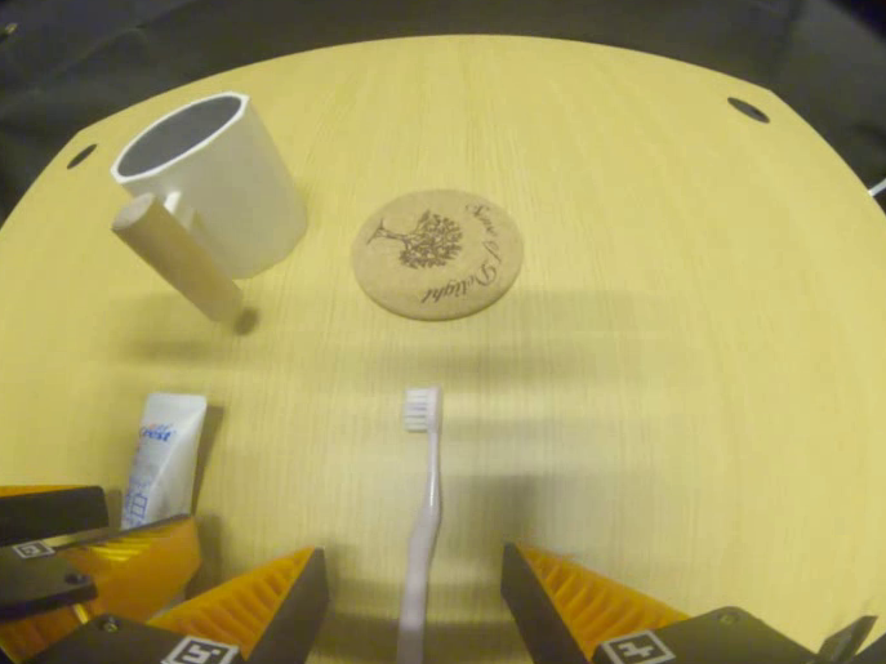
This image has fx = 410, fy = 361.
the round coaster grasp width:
8 centimetres.
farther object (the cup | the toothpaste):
The toothpaste.
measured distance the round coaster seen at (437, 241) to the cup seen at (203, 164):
11 centimetres.
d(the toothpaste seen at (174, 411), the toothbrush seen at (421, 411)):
10 centimetres.
